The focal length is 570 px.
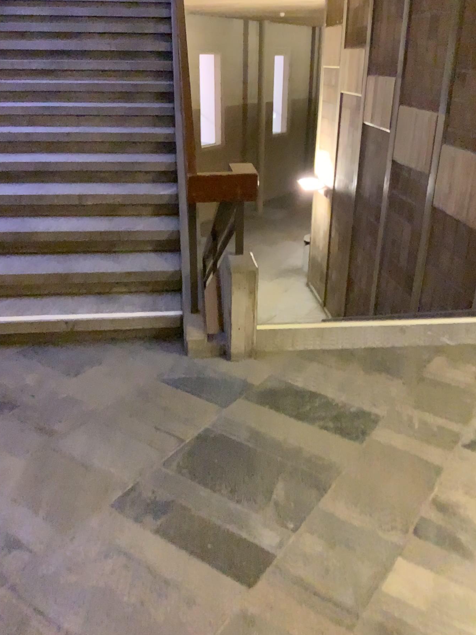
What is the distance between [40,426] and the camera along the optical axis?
2.40m

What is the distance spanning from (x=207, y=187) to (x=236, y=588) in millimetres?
1661

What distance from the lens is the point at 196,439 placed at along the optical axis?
2.32 meters

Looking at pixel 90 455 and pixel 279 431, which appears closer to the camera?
pixel 90 455

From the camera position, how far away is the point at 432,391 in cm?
266

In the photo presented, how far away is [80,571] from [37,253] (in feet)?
7.22

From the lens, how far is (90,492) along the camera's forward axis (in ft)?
6.67

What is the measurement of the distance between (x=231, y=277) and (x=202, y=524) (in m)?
1.22

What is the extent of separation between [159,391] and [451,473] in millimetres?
1292

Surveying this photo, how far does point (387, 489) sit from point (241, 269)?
120 centimetres

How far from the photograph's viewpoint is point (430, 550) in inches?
71.1

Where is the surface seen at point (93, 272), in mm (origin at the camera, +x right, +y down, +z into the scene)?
(-852, -267, 3348)

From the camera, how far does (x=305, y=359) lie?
296 centimetres

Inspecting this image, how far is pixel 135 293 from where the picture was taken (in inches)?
130

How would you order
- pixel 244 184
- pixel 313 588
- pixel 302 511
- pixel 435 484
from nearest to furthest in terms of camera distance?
pixel 313 588 < pixel 302 511 < pixel 435 484 < pixel 244 184

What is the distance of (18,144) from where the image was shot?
4.14m

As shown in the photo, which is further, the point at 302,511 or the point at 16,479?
the point at 16,479

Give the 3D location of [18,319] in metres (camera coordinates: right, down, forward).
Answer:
(-1.16, 0.01, 3.03)

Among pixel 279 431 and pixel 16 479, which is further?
pixel 279 431

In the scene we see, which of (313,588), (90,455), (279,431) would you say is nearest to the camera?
(313,588)

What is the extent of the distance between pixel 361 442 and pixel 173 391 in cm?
88

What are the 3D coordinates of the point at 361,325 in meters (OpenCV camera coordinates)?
(0.73, 0.05, 3.35)

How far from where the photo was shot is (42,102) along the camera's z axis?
4.42 metres
